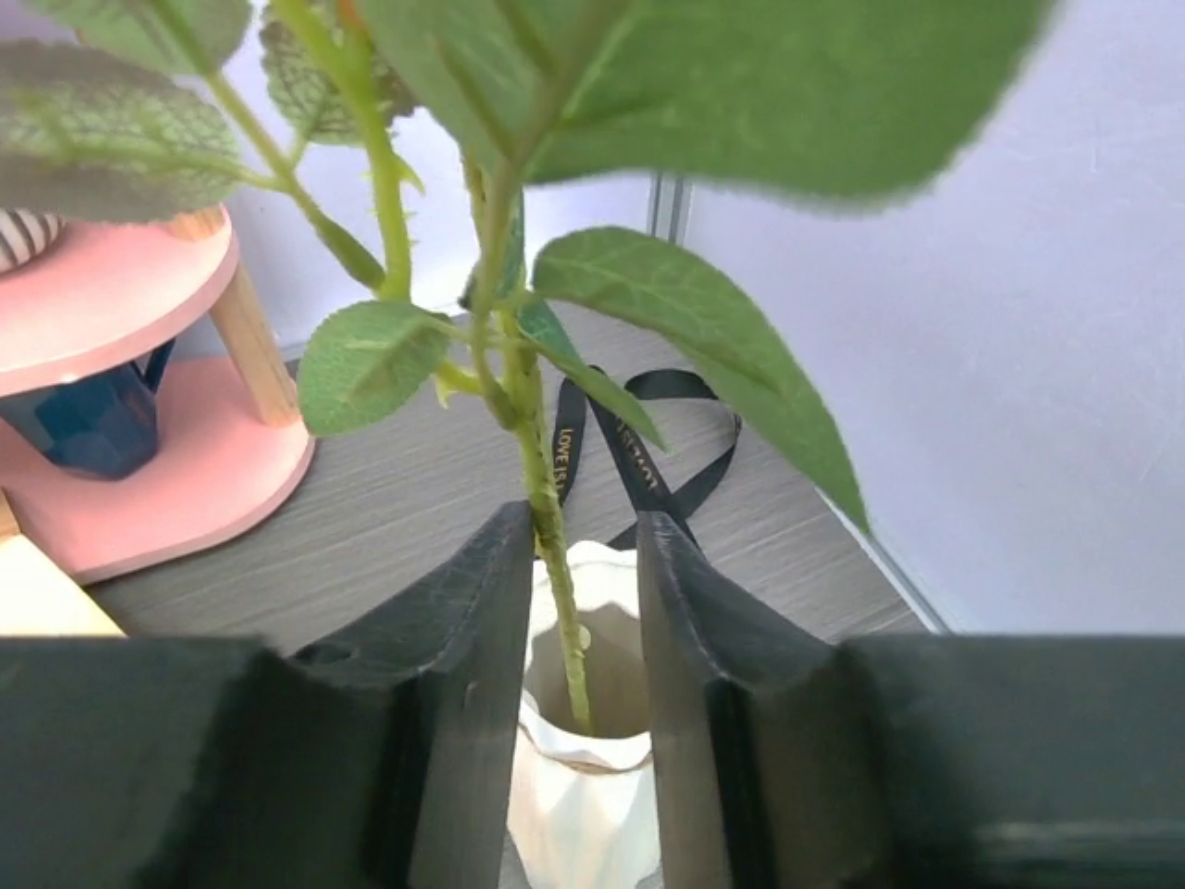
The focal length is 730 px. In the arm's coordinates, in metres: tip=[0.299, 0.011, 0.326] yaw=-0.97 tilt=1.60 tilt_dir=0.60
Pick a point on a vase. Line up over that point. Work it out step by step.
Vase: at (582, 819)
Going straight down, the gripper lands at: (597, 866)
Error right in the picture: about -0.003 m
Error up in the picture: about -0.024 m (measured in the arm's xy plane; from this camera angle, the point appears above the landing spot)
Picture right, in the arm's axes = (cos(yaw), sin(yaw)) = (cos(-0.97), sin(-0.97)) = (0.565, -0.825)
Picture up, in the arm's axes = (-sin(yaw), cos(yaw)) = (0.825, 0.565)
Move = error right * picture right + error up * picture up = -0.003 * (0.565, -0.825) + (-0.024) * (0.825, 0.565) = (-0.021, -0.011) m
New position = tip + move = (0.299, 0.011) + (-0.021, -0.011) = (0.278, 0.000) m
Distance to move = sqrt((-0.021)^2 + (-0.011)^2) = 0.024 m
Already lined up (within 0.02 m)? 0.024 >= 0.02, so no
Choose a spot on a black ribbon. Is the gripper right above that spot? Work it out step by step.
Black ribbon: at (639, 473)
Going straight down, the gripper lands at: (597, 866)
Error right in the picture: about 0.030 m
Error up in the picture: about 0.260 m
Picture right, in the arm's axes = (cos(yaw), sin(yaw)) = (cos(-0.97), sin(-0.97)) = (0.565, -0.825)
Picture up, in the arm's axes = (-sin(yaw), cos(yaw)) = (0.825, 0.565)
Move = error right * picture right + error up * picture up = 0.030 * (0.565, -0.825) + 0.260 * (0.825, 0.565) = (0.231, 0.122) m
New position = tip + move = (0.299, 0.011) + (0.231, 0.122) = (0.530, 0.133) m
Distance to move = sqrt(0.231^2 + 0.122^2) = 0.261 m
Lined up (within 0.02 m)? 0.261 >= 0.02, so no
